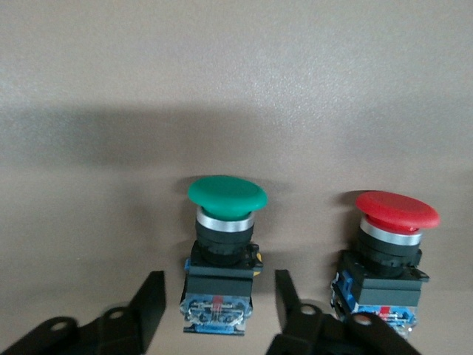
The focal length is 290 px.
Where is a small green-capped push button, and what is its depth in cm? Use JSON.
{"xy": [227, 197], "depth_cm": 13.2}
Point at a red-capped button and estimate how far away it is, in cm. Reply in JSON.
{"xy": [393, 212], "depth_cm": 13.6}
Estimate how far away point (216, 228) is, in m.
0.13
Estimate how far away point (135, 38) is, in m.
0.14
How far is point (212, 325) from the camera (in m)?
0.14
